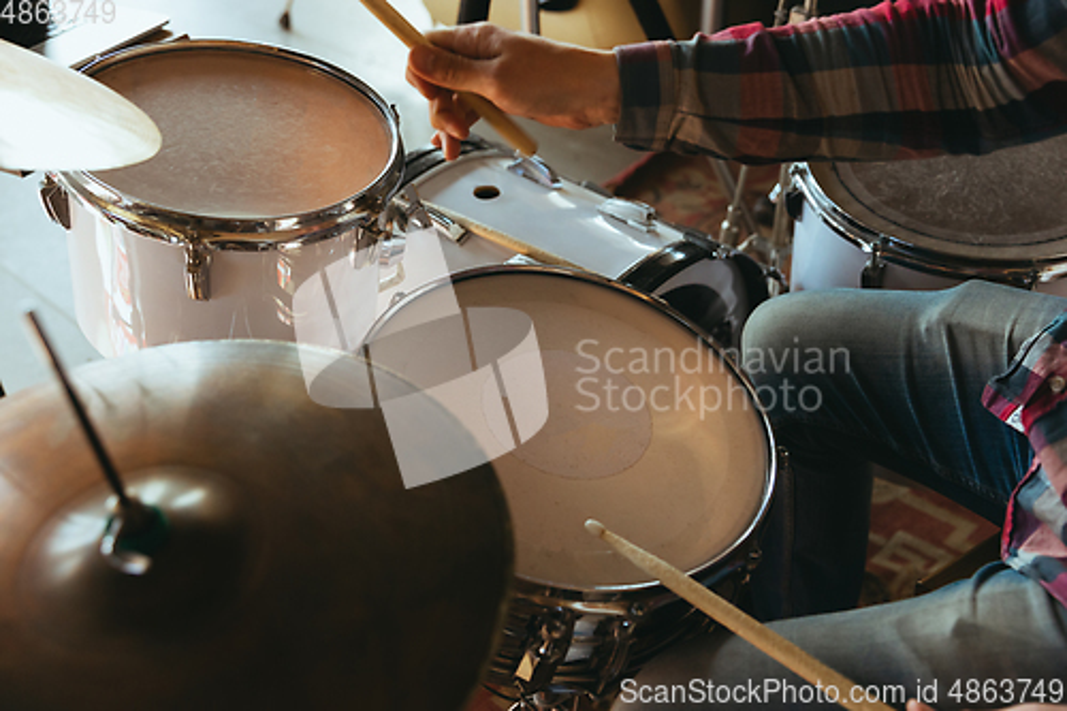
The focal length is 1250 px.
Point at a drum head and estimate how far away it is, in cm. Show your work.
Position in the image: (596, 421)
Edge pixels: (421, 293), (745, 536)
Apparent span = √((745 - 421)² + (536 - 293)²) = 405 px
Actual span ≈ 33.2 cm
Distance = focal length × actual span / apparent span = 1250 × 33.2 / 405 = 102.5 cm
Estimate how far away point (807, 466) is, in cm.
119.6
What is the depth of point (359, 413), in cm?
76.6
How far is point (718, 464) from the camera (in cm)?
100.8
